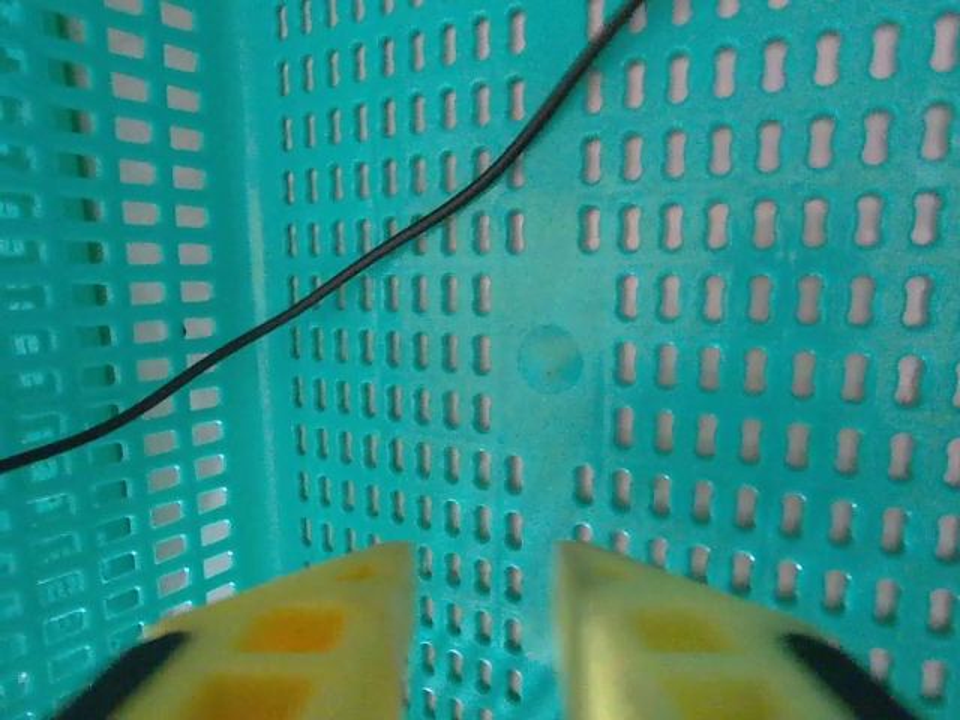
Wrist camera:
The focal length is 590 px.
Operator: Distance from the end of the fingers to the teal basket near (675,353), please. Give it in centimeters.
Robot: 6.5 cm
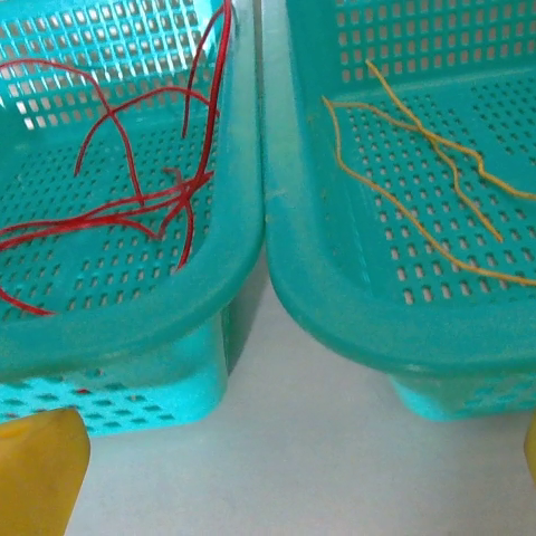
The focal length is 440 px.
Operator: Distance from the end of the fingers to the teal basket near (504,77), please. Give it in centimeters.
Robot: 35.0 cm
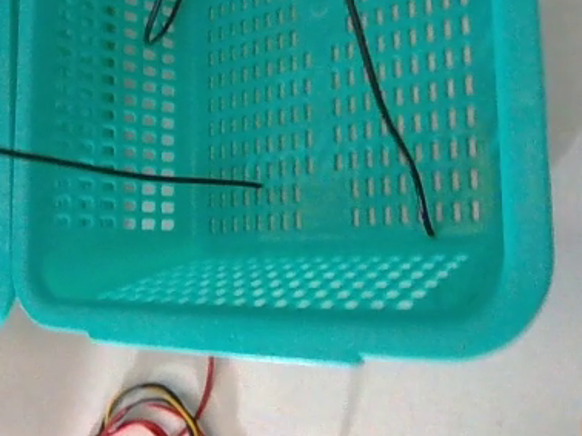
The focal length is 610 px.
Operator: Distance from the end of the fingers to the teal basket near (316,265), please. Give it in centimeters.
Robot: 20.3 cm
